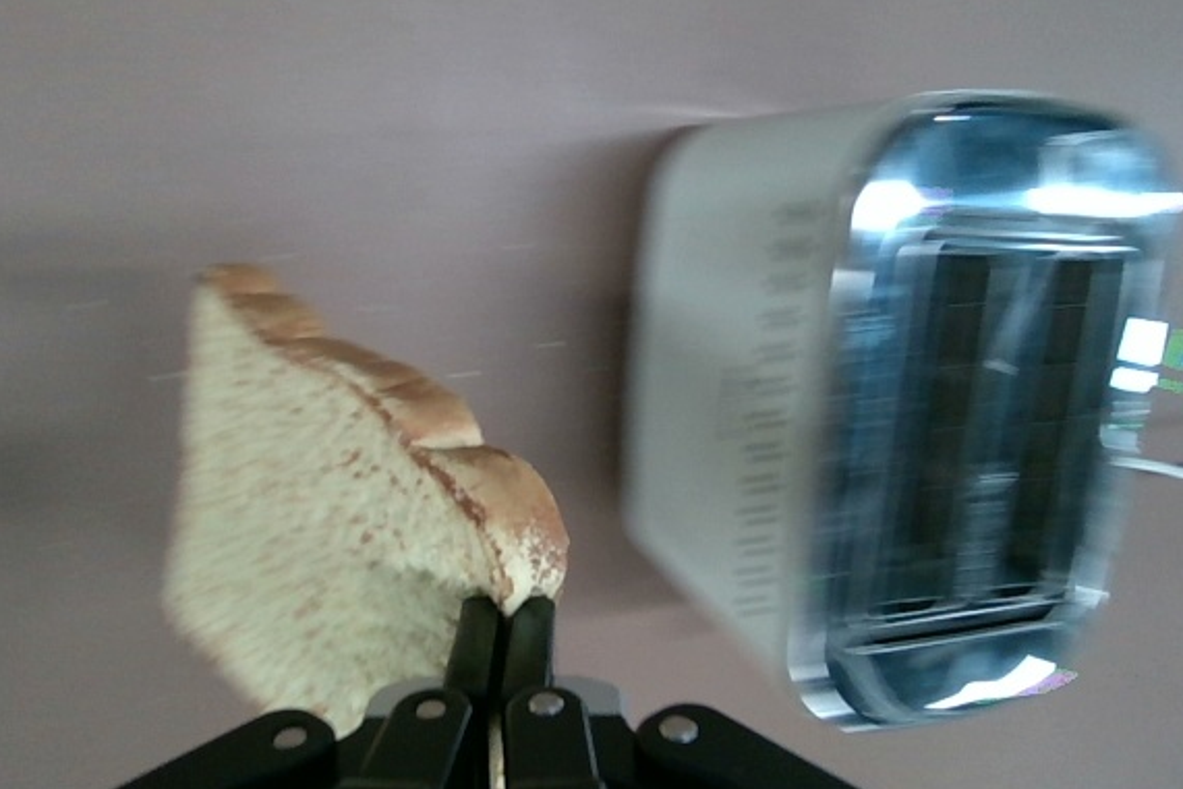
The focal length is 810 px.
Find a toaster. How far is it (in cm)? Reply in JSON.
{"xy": [889, 392], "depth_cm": 28.2}
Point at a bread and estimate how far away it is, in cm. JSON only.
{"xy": [351, 506], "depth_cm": 17.1}
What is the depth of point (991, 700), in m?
0.33
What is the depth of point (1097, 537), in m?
0.34
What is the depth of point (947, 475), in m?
0.31
